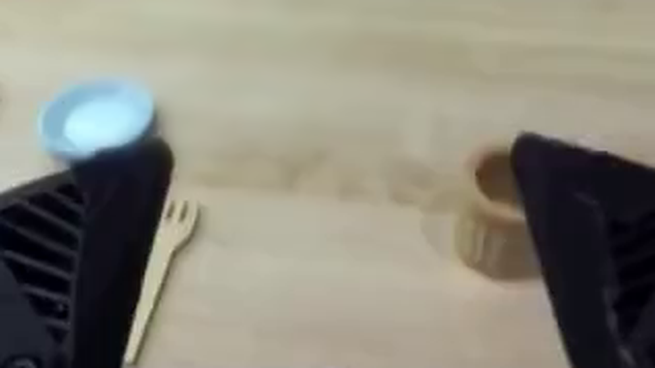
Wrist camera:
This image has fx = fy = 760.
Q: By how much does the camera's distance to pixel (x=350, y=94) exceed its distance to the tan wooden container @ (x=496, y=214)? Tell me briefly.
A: About 0.149 m.
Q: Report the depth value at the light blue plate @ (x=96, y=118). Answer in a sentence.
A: The camera is 0.533 m from the light blue plate @ (x=96, y=118).
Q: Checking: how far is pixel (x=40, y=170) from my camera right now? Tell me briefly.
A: 0.508 m, roughly.
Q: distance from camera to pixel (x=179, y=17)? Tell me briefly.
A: 0.617 m.
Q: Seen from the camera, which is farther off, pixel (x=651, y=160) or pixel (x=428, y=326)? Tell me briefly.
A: Looks like pixel (x=651, y=160).
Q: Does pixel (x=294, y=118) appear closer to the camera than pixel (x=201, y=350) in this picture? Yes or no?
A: no
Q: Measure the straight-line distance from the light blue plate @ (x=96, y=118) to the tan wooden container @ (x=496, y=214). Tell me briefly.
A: About 0.290 m, straight-line.
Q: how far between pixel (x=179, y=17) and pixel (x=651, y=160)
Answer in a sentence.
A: I get 0.379 m.
